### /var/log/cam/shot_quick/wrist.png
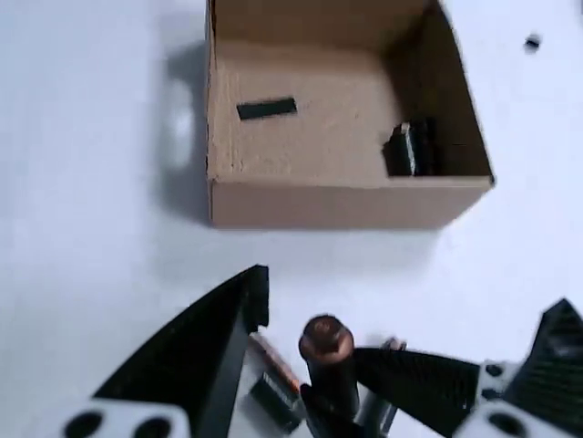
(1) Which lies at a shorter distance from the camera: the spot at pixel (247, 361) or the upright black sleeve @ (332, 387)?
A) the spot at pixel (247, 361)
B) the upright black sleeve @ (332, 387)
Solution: B
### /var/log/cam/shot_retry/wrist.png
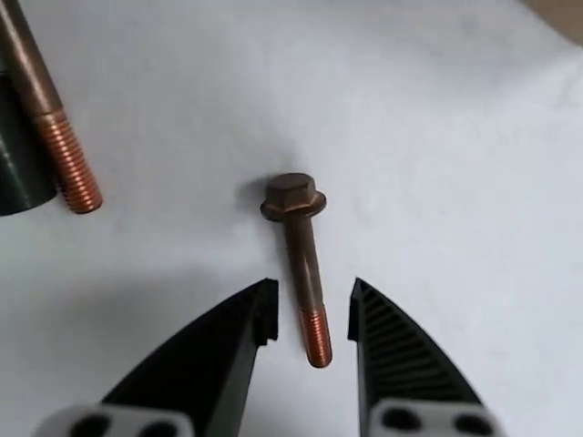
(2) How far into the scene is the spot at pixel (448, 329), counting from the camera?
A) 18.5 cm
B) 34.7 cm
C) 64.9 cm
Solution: A
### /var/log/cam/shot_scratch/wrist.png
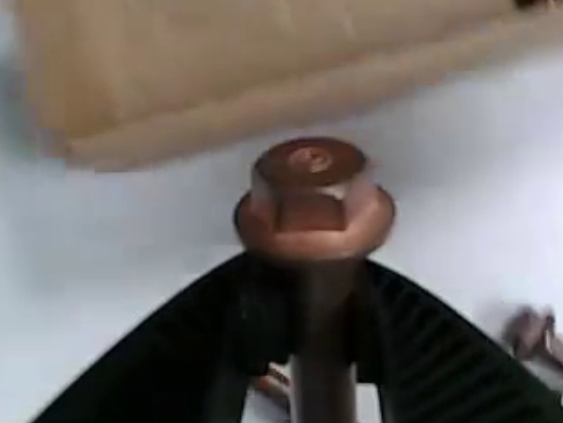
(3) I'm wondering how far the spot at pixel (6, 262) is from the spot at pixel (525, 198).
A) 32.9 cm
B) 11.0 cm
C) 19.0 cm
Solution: C
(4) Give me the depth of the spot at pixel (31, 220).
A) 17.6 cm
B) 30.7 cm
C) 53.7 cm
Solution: B
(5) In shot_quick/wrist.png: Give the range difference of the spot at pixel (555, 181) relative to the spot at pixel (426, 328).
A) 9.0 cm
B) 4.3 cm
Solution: A
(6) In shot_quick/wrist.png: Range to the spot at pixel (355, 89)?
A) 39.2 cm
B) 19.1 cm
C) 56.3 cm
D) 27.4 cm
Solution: A
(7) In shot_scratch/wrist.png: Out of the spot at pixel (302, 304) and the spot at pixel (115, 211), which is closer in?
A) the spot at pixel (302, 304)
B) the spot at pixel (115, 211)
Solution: A
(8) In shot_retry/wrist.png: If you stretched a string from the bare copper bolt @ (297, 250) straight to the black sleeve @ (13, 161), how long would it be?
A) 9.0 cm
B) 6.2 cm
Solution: A
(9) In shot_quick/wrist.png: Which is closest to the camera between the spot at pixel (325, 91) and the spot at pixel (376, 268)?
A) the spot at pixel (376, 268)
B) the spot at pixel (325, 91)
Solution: A
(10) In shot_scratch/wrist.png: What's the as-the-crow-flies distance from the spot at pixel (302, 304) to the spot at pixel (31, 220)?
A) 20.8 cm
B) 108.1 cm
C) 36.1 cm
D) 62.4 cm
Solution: A
